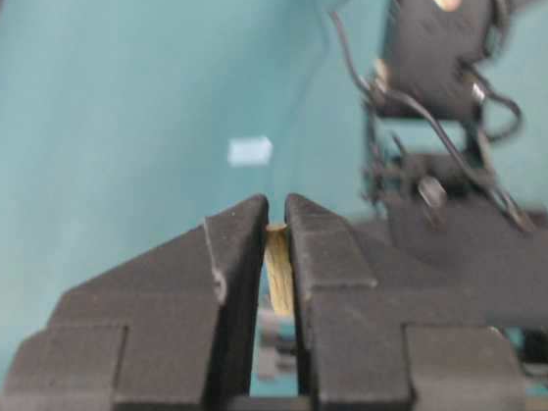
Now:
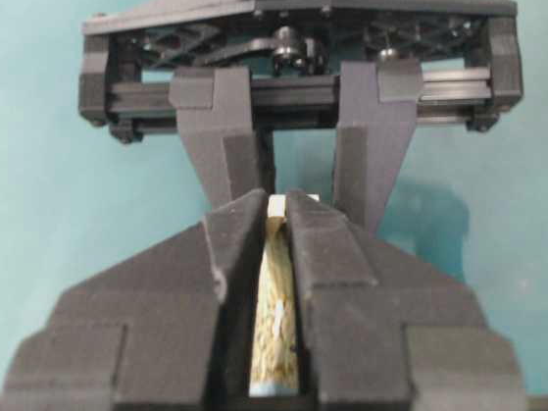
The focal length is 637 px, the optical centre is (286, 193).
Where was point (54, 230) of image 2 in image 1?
out of view
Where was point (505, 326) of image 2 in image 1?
out of view
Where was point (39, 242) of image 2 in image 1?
out of view
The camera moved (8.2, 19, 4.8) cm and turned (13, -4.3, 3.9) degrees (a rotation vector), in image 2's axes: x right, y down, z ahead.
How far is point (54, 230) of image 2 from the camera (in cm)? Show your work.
Match in image 1: out of view, so can't triangulate
Depth by eye ~ 26.8 cm
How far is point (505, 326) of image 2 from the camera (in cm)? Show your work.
Match in image 1: out of view, so can't triangulate
Depth by eye ~ 21.7 cm
